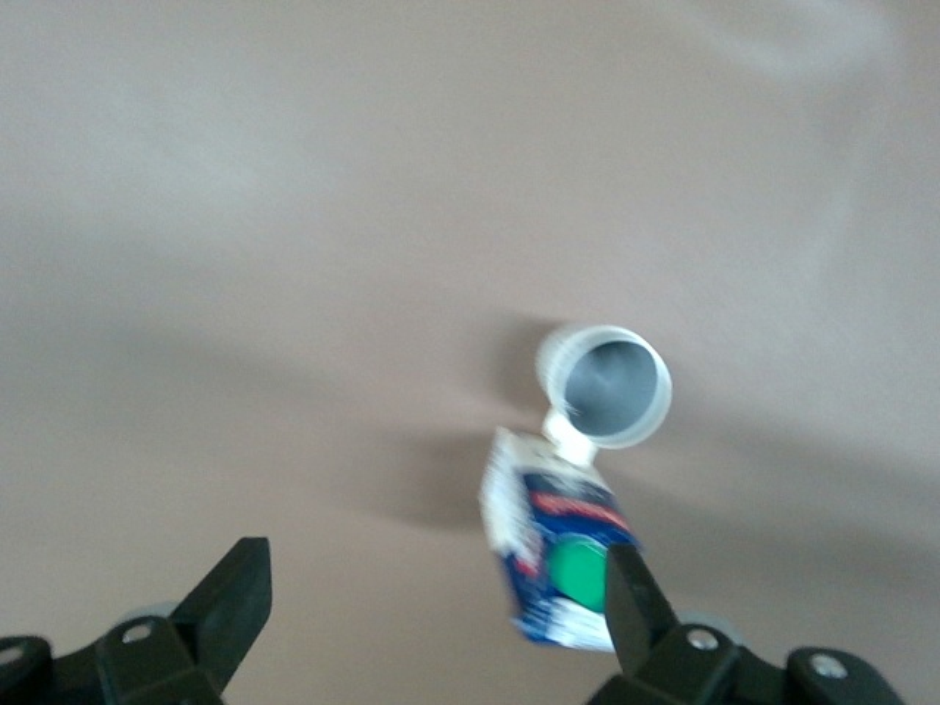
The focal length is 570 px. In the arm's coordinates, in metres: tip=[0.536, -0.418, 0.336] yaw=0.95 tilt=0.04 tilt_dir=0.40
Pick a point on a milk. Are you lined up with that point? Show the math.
Milk: at (558, 558)
Where the gripper would land: (451, 388)
Error right in the image ≈ 0.063 m
Error up in the image ≈ -0.074 m
Image right, in the arm's axes = (cos(yaw), sin(yaw)) = (cos(0.95), sin(0.95)) = (0.582, 0.813)
Image up, in the arm's axes = (-sin(yaw), cos(yaw)) = (-0.813, 0.582)
Move = error right × image right + error up × image up = 0.063 × (0.582, 0.813) + (-0.074) × (-0.813, 0.582) = (0.097, 0.008) m
Goal = tip + move = (0.536, -0.418) + (0.097, 0.008) = (0.633, -0.410) m
Distance to move = √(0.097² + 0.008²) = 0.097 m
Lined up (within 0.02 m)? 0.097 ≥ 0.02, so no
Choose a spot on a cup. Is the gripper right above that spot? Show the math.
Cup: at (604, 385)
Where the gripper would land: (451, 388)
Error right in the image ≈ 0.134 m
Error up in the image ≈ 0.000 m
Image right, in the arm's axes = (cos(yaw), sin(yaw)) = (cos(0.95), sin(0.95)) = (0.582, 0.813)
Image up, in the arm's axes = (-sin(yaw), cos(yaw)) = (-0.813, 0.582)
Move = error right × image right + error up × image up = 0.134 × (0.582, 0.813) + 0.000 × (-0.813, 0.582) = (0.078, 0.109) m
Goal = tip + move = (0.536, -0.418) + (0.078, 0.109) = (0.614, -0.309) m
Distance to move = √(0.078² + 0.109²) = 0.134 m
Lined up (within 0.02 m)? 0.134 ≥ 0.02, so no
